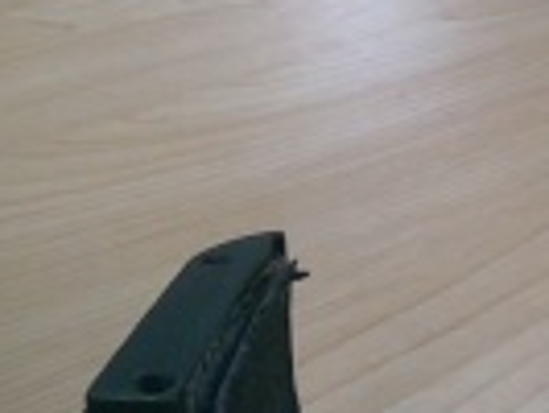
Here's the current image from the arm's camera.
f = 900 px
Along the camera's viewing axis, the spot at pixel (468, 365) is 22.0 cm out.
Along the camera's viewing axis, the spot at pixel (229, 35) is 31.1 cm out.
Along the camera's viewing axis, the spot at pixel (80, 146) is 27.5 cm out.
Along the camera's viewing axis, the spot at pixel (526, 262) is 24.2 cm out.
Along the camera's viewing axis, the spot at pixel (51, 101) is 28.8 cm out.
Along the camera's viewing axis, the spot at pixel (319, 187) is 26.3 cm out.
